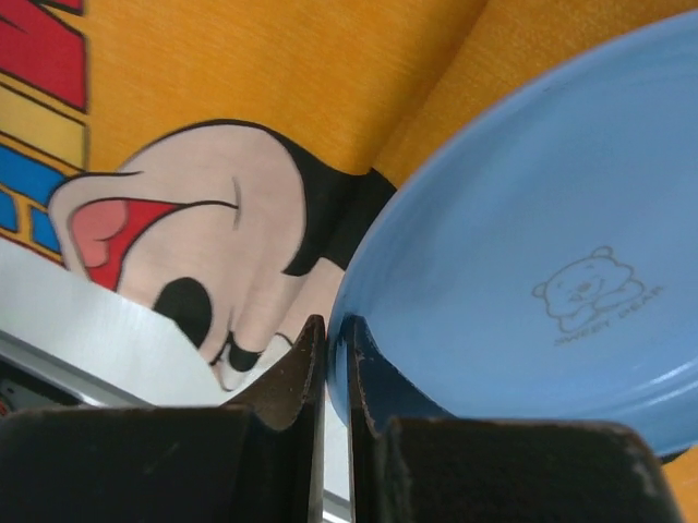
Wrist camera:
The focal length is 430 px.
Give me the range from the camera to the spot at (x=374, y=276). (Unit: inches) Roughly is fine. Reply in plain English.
The estimated depth of the spot at (x=374, y=276) from the camera is 6 in.
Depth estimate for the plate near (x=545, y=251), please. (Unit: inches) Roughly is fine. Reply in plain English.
The plate near (x=545, y=251) is at a depth of 6 in.
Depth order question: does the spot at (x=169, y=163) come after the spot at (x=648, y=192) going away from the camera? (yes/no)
Yes.
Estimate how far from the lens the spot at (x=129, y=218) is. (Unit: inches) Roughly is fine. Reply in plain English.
Measured from the camera, the spot at (x=129, y=218) is 8 in away.
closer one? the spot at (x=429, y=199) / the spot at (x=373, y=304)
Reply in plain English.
Between the spot at (x=429, y=199) and the spot at (x=373, y=304), the one more in the foreground is the spot at (x=429, y=199).
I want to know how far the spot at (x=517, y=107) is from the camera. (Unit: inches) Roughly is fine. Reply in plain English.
The distance between the camera and the spot at (x=517, y=107) comes out to 4 in.
